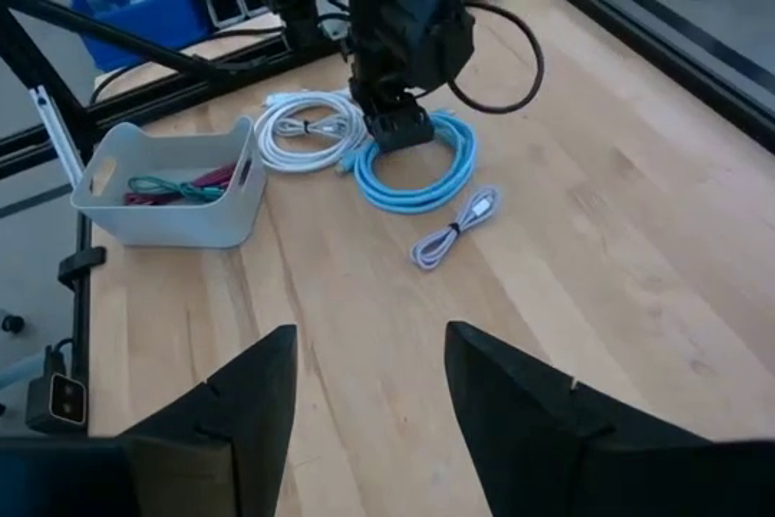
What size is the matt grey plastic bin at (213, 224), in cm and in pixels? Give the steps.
True span ≈ 21.9 cm
Edge pixels: (74, 191), (266, 180)
Span in the image = √((266 - 74)² + (191 - 180)²) = 192 px
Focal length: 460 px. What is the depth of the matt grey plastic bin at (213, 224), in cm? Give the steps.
Distance from the camera = focal length · true span / span in the image = 460 · 21.9 / 192 = 52.5 cm
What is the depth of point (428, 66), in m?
0.377
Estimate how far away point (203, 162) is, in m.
0.603
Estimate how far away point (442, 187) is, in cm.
49.6
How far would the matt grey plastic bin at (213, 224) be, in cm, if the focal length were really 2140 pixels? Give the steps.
Distance from the camera = focal length · true span / span in the image = 2140 · 21.9 / 192 = 244.1 cm
